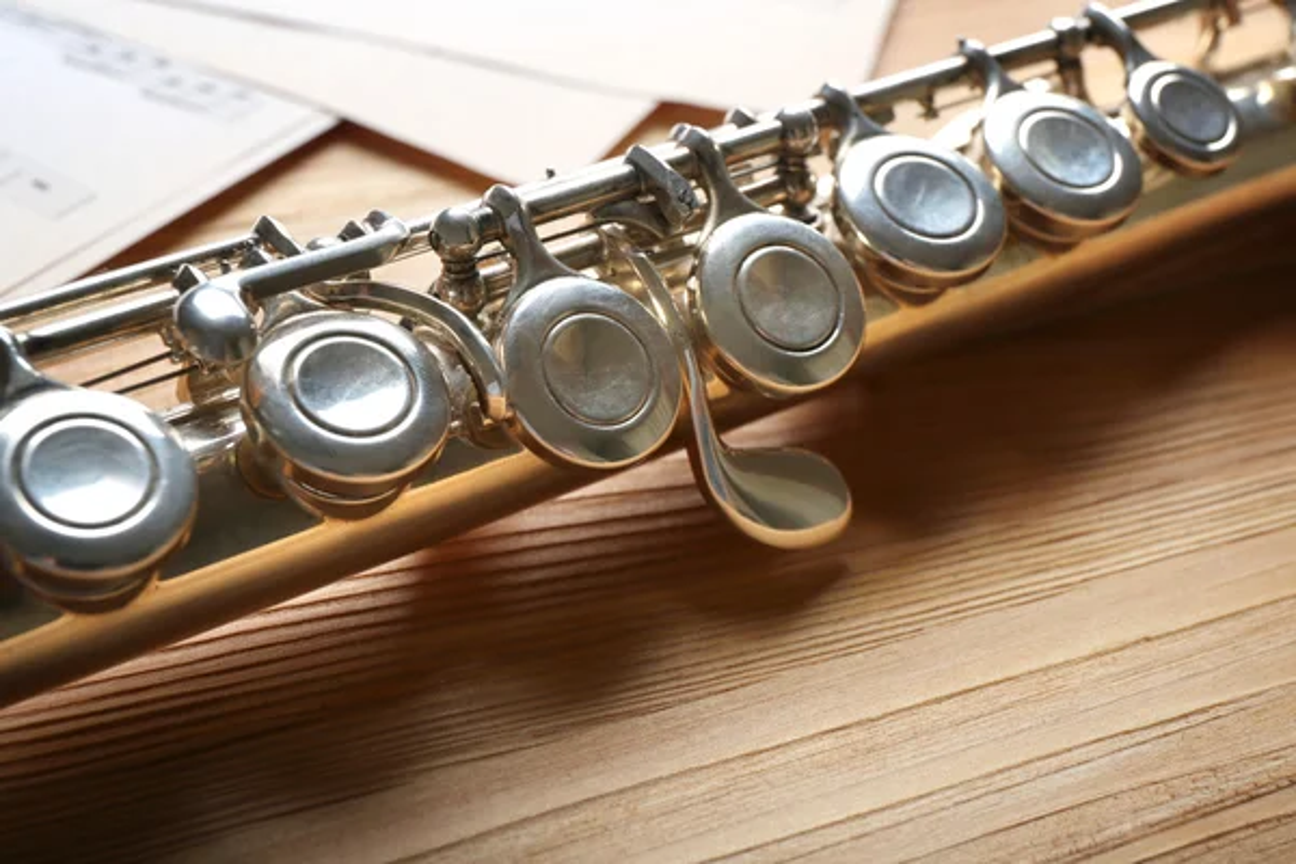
[request] How long is the round flute key at pixel (579, 357) from one end to the other? Answer in a sentence.
[reply] The longest visible dimension of the round flute key at pixel (579, 357) is 0.025 meters.
[request] What's the minimum gripper opening that fits around the flute key pad at pixel (344, 409)? Answer in a sentence.
[reply] Edge to edge, the flute key pad at pixel (344, 409) spans 0.016 meters.
[request] Which is closest to the camera between the flute lever and the flute key pad at pixel (344, 409)? Answer in a sentence.
[reply] For the flute lever versus the flute key pad at pixel (344, 409), closer to the camera is the flute key pad.
[request] Ignore everything else; how wide is the round flute key at pixel (579, 357)? Answer in a sentence.
[reply] The round flute key at pixel (579, 357) measures 0.014 meters across.
[request] need distance the round flute key at pixel (579, 357) to the flute key pad at pixel (344, 409)
Answer in a sentence.
[reply] The estimated distance from the flute key pad at pixel (344, 409) to the round flute key at pixel (579, 357) is 0.021 meters.
[request] How far off is the round flute key at pixel (579, 357) from whoever took this picture? Answer in a sentence.
[reply] The round flute key at pixel (579, 357) is at a depth of 0.168 meters.
